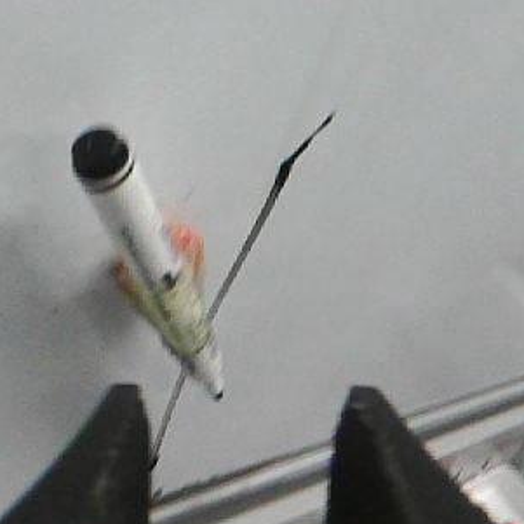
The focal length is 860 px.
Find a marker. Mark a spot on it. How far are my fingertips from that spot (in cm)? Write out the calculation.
Where the fingertips would meet: at (245, 445), depth ≈ 11.6 cm
Marker: at (167, 288), depth ≈ 25.3 cm
Forward = object depth - fingertip depth = 25.3 - 11.6 = 13.7 cm
Right of the fingertips ≈ -2.3 cm
Down from the fingertips ≈ -0.8 cm
Total distance = sqrt(forward^2 + right^2 + down^2) = sqrt(13.7^2 + (-2.3)^2 + (-0.8)^2) = 13.9 cm
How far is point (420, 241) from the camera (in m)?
0.39
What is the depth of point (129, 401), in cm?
10.4
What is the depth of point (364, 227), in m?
0.35
